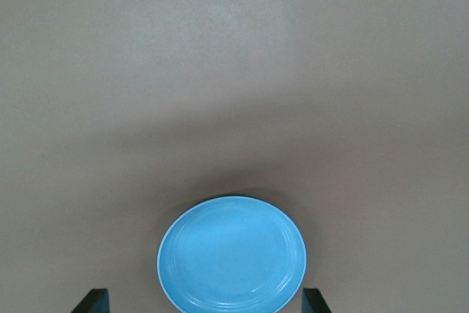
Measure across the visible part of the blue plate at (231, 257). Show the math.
Actual size ≈ 19.6 cm
Edge pixels: (157, 261), (305, 261)
Size in the image = 305 − 157 = 148 px
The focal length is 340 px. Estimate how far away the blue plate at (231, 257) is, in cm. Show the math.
Distance from the camera = focal length × actual size ÷ size in the image = 340 × 19.6 ÷ 148 = 45.0 cm
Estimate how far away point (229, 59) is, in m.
0.389
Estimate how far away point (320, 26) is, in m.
0.384
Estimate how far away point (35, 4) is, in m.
0.360
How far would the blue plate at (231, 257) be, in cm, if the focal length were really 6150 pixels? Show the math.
Distance from the camera = focal length × actual size ÷ size in the image = 6150 × 19.6 ÷ 148 = 814.5 cm
